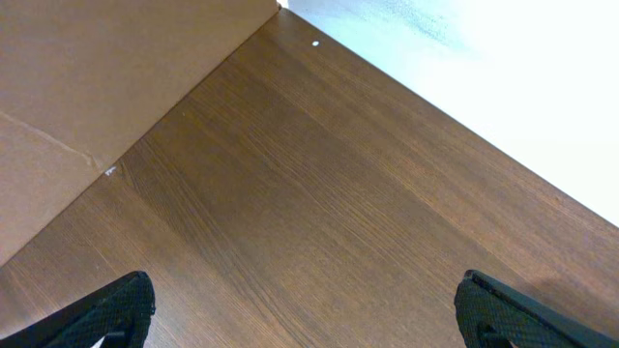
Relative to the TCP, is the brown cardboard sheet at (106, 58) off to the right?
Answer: no
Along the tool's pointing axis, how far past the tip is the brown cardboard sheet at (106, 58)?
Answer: Roughly 0.348 meters ahead of the tips.
